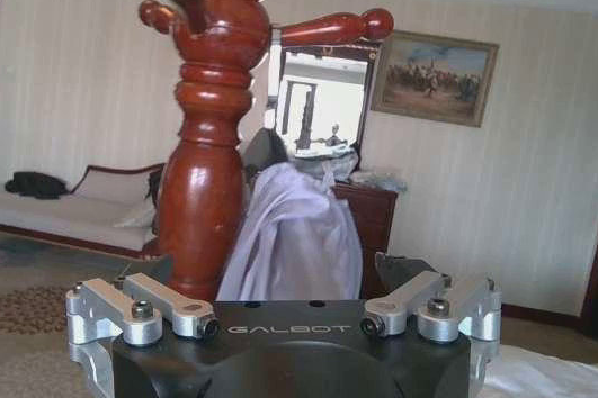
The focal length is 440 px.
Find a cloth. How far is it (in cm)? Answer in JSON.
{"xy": [38, 186], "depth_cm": 353.3}
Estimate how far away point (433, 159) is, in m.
3.38
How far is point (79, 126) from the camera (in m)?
3.69
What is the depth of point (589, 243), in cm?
329.1
